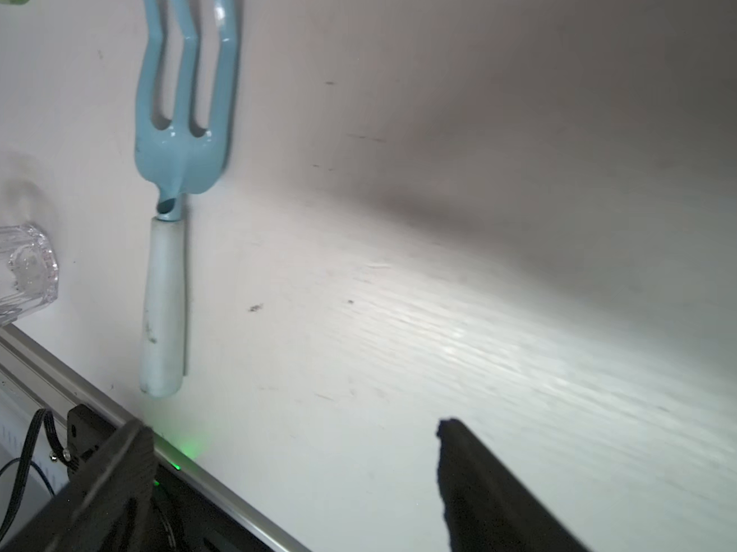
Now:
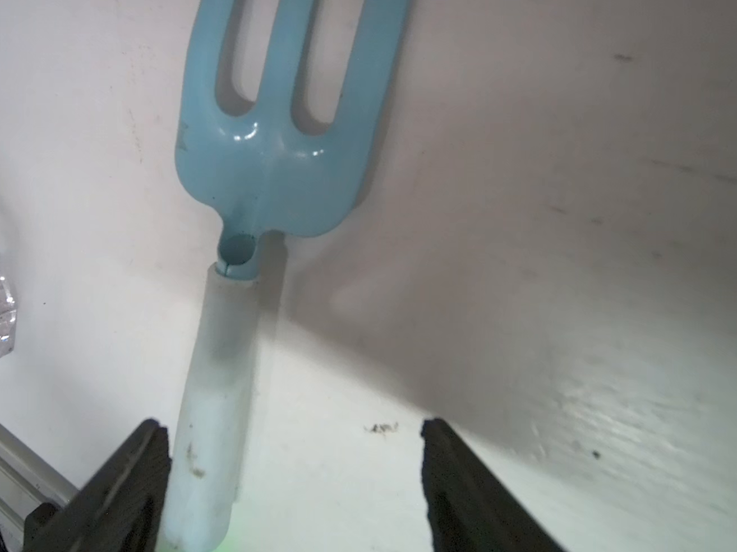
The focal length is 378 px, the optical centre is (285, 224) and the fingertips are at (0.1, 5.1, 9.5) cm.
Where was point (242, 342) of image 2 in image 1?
[173, 259]
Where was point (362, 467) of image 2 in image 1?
[248, 336]
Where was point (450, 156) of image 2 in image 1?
[265, 141]
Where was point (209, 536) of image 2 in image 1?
[165, 383]
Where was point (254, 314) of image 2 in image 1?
[176, 242]
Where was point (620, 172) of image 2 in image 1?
[337, 142]
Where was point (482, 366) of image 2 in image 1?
[295, 260]
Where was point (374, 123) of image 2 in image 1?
[225, 126]
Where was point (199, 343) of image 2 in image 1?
[150, 263]
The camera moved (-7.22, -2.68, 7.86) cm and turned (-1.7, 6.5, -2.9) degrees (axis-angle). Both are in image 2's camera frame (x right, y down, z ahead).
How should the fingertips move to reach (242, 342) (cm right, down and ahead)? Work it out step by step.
Match in image 1: (173, 259)
Lens distortion: small
Corrected for the turn = (173, 259) rotated by (1.7, -6.5, 2.9) degrees = (123, 242)
Shift in x = 123 - 242 = -119 px
Pixels from centre = 123 - 285 = -162 px
Depth = (focal length · move right - pixels from centre · move ahead) / shift = (378 · (-7.22) - (-162) · 7.86) / (-119) = (-2729.16 - (-1273.32)) / (-119) = -1455.84 / (-119) = 12.2 cm
Right of the camera ≈ -1.4 cm
Down from the camera ≈ 3.6 cm
Offset = (right, down, depth) - fingertips = (-1.4, 3.6, 12.2) - (0.1, 5.1, 9.5) = (-1.5, -1.5, 2.7) cm
Between the fingers? no
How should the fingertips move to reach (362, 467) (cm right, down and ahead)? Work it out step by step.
Match in image 1: (248, 336)
Lens distortion: small
Corrected for the turn = (248, 336) rotated by (1.7, -6.5, 2.9) degrees = (199, 323)
Shift in x = 199 - 362 = -163 px
Pixels from centre = 199 - 285 = -86 px
Depth = (focal length · move right - pixels from centre · move ahead) / shift = (378 · (-7.22) - (-86) · 7.86) / (-163) = (-2729.16 - (-675.96)) / (-163) = -2053.2 / (-163) = 12.6 cm
Right of the camera ≈ 2.5 cm
Down from the camera ≈ 7.6 cm
Offset = (right, down, depth) - fingertips = (2.5, 7.6, 12.6) - (0.1, 5.1, 9.5) = (2.4, 2.5, 3.1) cm
Between the fingers? no
